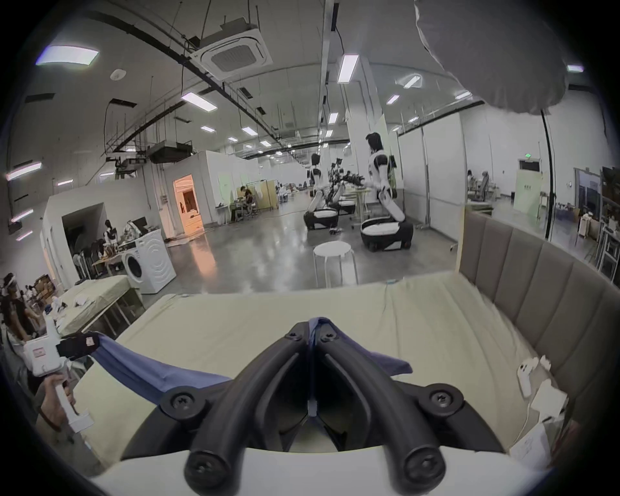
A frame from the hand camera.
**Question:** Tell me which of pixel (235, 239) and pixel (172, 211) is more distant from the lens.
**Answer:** pixel (172, 211)

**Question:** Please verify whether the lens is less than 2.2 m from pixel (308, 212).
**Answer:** nope

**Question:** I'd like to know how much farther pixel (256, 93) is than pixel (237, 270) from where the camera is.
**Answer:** 2.79 m

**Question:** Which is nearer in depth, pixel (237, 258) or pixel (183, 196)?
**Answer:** pixel (237, 258)

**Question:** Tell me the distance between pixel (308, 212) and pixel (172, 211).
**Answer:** 6.60 m

